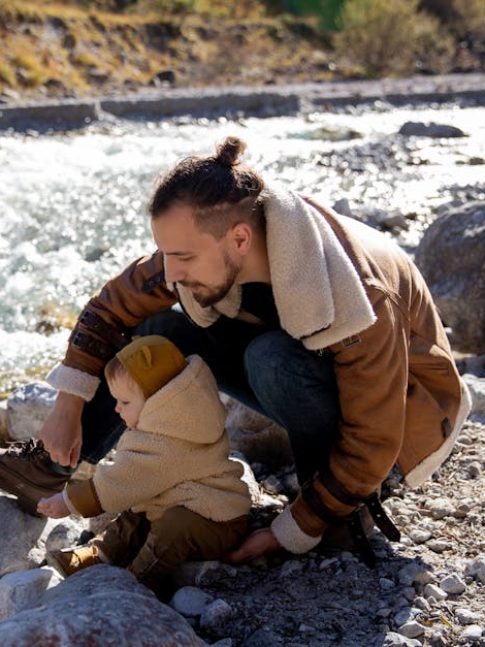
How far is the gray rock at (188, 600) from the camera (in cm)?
235.5
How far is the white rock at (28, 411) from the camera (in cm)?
373.2
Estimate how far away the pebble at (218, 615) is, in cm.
225.8
